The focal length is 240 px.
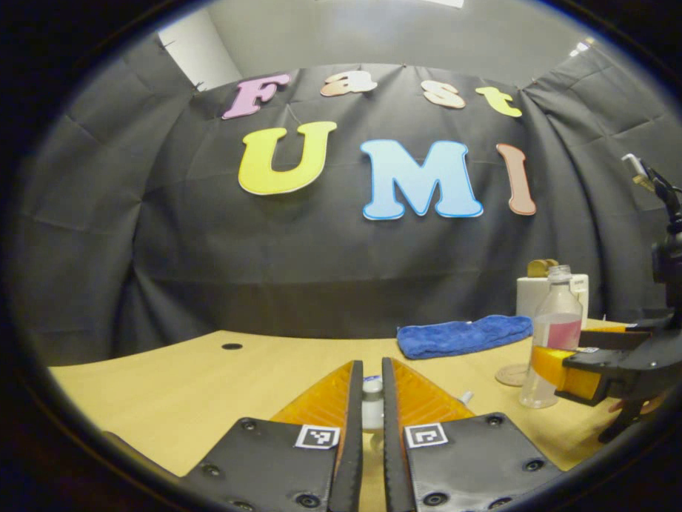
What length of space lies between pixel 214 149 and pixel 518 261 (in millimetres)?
1256

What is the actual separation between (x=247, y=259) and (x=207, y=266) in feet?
0.530

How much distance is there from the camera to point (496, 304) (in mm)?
624

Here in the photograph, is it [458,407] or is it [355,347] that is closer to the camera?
[458,407]

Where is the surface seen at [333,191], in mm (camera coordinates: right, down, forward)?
(-27, -234, 733)

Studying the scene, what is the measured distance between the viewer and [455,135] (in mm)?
741

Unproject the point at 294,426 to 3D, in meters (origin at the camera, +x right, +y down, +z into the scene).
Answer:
(-0.019, 0.068, 0.062)

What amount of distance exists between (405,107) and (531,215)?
0.717 meters

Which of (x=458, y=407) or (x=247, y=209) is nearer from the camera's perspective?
(x=458, y=407)

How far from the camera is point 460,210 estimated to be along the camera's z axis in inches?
26.80

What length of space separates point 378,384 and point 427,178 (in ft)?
2.482

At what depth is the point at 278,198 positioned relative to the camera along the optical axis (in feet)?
2.430

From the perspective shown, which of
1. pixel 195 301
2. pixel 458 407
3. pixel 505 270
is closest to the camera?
pixel 458 407

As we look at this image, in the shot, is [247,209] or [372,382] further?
[247,209]

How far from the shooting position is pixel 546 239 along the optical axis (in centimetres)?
63.1

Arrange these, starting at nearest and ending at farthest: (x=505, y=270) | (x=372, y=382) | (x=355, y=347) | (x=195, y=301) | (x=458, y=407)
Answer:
(x=458, y=407) < (x=372, y=382) < (x=355, y=347) < (x=505, y=270) < (x=195, y=301)

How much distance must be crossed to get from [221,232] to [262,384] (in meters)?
0.586

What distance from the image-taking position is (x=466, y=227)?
2.197 feet

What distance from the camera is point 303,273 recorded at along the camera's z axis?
2.280 feet

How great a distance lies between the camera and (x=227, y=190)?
2.471 feet

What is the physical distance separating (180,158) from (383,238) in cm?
95.0

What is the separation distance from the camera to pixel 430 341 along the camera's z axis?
48.8cm

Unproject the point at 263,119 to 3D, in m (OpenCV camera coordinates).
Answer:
(-0.354, -0.665, 0.829)
